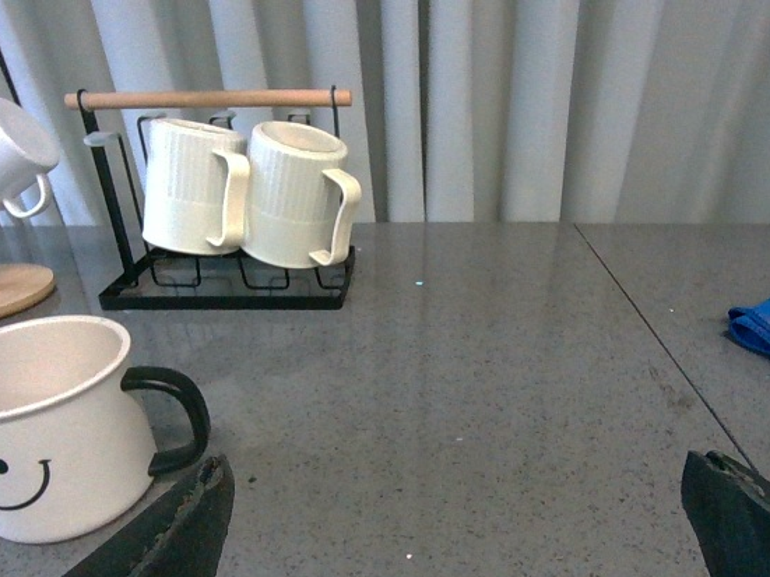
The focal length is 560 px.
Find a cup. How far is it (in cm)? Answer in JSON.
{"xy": [52, 447], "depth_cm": 24.5}
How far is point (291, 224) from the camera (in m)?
0.434
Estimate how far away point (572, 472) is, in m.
0.317
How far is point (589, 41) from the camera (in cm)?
62.4
